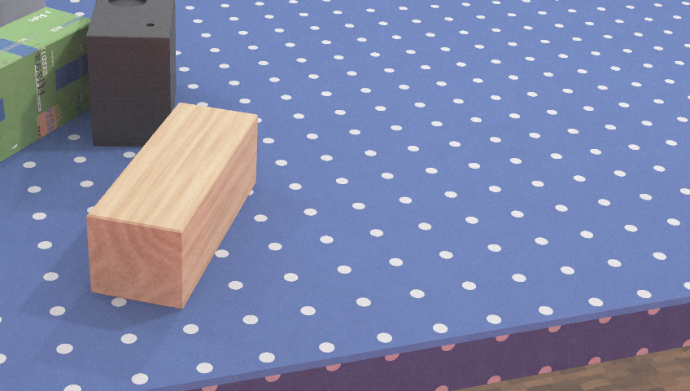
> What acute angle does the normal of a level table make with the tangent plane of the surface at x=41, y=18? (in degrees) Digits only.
90
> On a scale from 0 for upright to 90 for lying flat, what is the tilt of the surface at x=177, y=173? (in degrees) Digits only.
90
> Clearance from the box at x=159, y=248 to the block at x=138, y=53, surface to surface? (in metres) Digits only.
0.026
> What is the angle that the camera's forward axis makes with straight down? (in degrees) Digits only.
59
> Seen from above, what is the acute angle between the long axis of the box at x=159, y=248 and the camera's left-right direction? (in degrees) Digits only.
78
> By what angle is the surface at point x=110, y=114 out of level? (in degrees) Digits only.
90
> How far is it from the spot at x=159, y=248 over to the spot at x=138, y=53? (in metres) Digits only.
0.143
